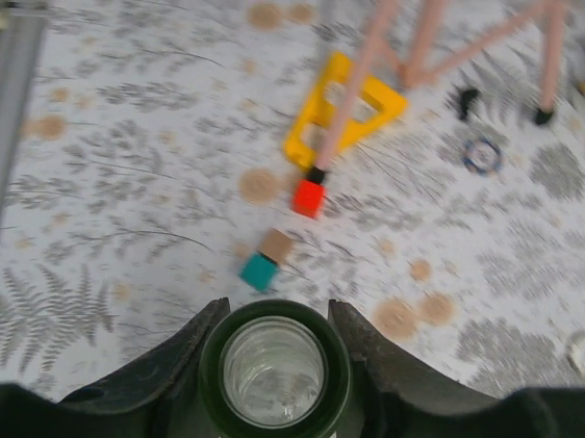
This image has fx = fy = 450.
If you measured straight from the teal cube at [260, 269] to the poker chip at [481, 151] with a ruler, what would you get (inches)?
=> 10.1 inches
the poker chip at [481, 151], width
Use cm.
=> 3.7 centimeters
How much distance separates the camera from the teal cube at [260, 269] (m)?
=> 0.392 meters
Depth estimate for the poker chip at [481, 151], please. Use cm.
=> 45.1 centimeters
